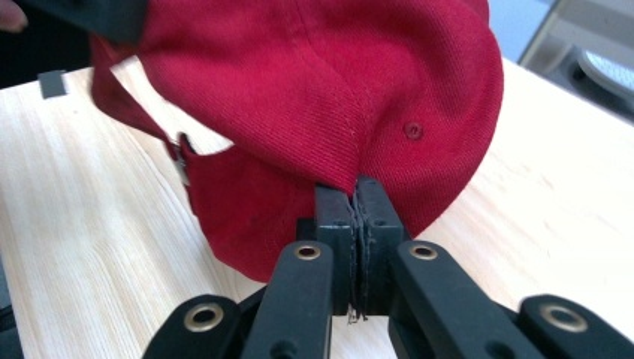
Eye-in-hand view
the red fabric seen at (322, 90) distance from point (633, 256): 13 inches
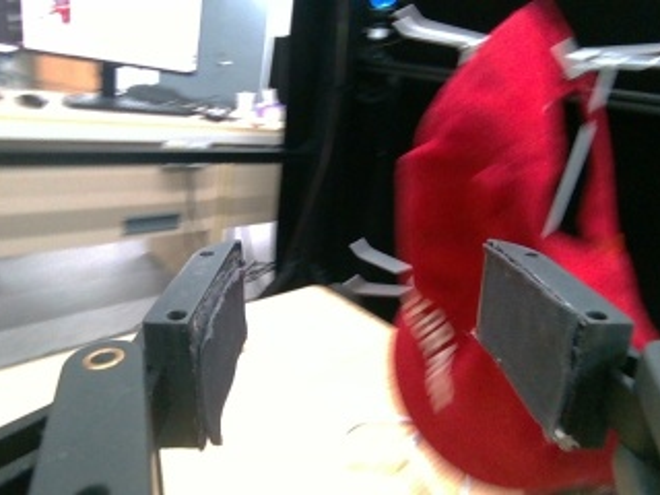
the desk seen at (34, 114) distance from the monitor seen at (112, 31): 21 inches
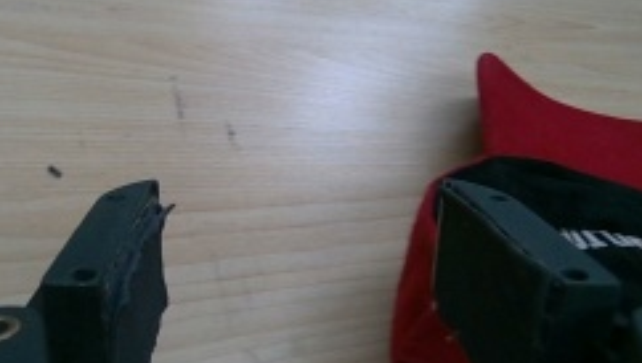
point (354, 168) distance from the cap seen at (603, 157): 6 inches
